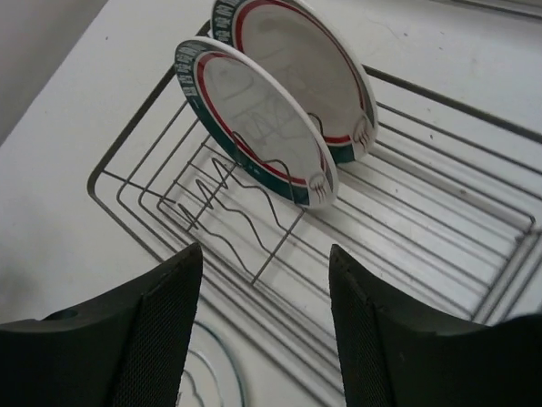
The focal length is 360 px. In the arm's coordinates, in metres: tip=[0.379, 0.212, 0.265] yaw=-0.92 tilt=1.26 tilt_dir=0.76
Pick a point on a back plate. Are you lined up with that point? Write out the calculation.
Back plate: at (306, 53)
Spot straight below the gripper: (348, 308)
Offset right in the picture ≈ -0.006 m
Offset up in the picture ≈ 0.210 m
Picture right, in the arm's axes = (cos(yaw), sin(yaw)) = (cos(-0.92), sin(-0.92)) = (0.606, -0.796)
Picture up, in the arm's axes = (-sin(yaw), cos(yaw)) = (0.796, 0.606)
Move = offset right * picture right + offset up * picture up = -0.006 * (0.606, -0.796) + 0.210 * (0.796, 0.606) = (0.164, 0.132) m
New position = tip + move = (0.379, 0.212) + (0.164, 0.132) = (0.543, 0.344) m
Distance to move = sqrt(0.164^2 + 0.132^2) = 0.211 m
Lined up (within 0.02 m)? 0.211 >= 0.02, so no
